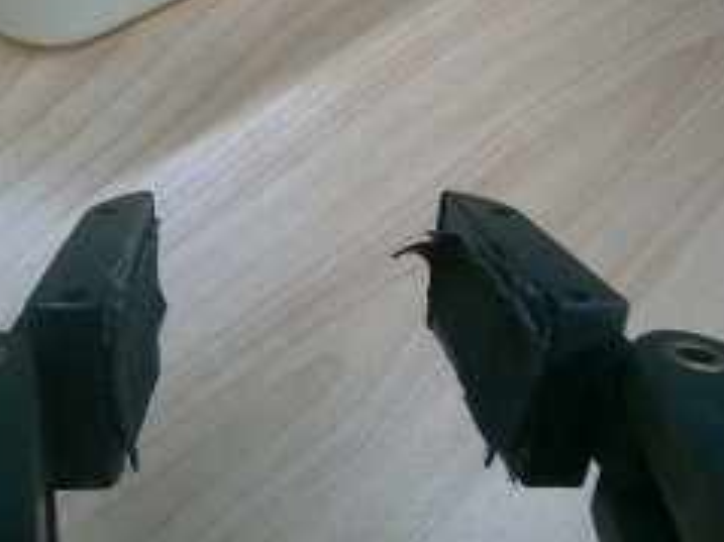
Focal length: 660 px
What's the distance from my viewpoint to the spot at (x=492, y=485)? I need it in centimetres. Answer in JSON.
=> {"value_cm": 16.2}
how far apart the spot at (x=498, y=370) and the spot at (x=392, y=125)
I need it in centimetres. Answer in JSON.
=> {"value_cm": 12.3}
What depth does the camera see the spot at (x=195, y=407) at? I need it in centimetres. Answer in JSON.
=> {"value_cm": 14.8}
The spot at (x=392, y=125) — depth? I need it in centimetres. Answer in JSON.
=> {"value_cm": 20.0}
